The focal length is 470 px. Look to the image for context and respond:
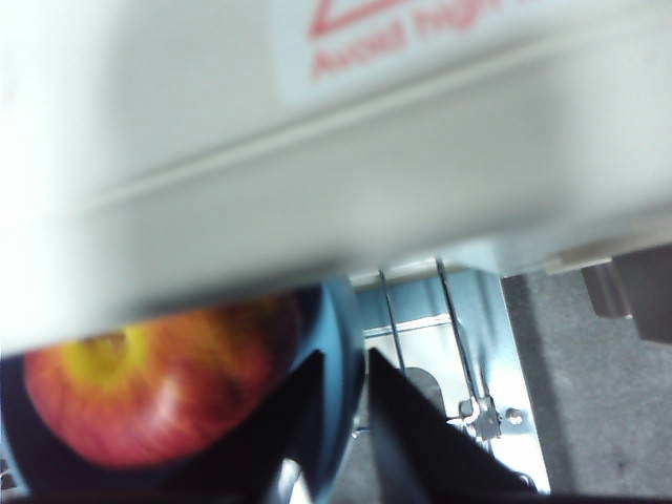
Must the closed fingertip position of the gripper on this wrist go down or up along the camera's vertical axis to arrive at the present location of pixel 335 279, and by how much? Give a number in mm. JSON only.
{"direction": "up", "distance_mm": 22}

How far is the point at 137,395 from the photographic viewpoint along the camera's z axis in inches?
4.25

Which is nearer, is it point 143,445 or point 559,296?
point 143,445

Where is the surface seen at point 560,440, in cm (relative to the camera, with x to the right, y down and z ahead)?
(9.6, 8.5, 21.2)

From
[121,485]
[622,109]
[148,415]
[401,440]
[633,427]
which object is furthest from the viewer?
[633,427]

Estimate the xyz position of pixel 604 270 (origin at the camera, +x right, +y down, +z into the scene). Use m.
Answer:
(0.073, 0.006, 0.134)

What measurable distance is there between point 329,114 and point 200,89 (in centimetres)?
1.2

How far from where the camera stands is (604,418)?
0.207 m

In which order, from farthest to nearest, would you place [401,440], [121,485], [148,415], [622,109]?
1. [121,485]
2. [148,415]
3. [401,440]
4. [622,109]

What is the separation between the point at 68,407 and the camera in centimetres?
11.3

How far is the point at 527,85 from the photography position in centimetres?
3.8

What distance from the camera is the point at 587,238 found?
74 millimetres

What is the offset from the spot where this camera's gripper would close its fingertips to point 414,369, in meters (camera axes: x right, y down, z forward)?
(0.031, 0.025, 0.093)

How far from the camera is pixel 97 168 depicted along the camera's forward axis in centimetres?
4.5

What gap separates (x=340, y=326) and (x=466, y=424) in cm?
12.2

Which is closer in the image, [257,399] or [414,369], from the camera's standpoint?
[257,399]

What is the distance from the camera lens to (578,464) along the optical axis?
0.686 feet

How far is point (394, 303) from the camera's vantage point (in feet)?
0.712

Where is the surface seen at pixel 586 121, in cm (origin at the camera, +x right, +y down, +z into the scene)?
(1.9, -1.0, 3.8)

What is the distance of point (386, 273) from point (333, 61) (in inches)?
7.21

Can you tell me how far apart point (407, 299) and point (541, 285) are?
6.2cm

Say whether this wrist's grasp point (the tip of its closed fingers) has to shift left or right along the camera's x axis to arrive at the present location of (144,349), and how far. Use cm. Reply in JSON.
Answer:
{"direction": "left", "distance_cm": 4.6}

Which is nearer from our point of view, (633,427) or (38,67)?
(38,67)

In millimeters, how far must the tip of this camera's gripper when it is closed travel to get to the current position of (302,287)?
38

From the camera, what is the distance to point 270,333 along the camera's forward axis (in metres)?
0.120

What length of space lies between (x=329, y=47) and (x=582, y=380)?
0.703 ft
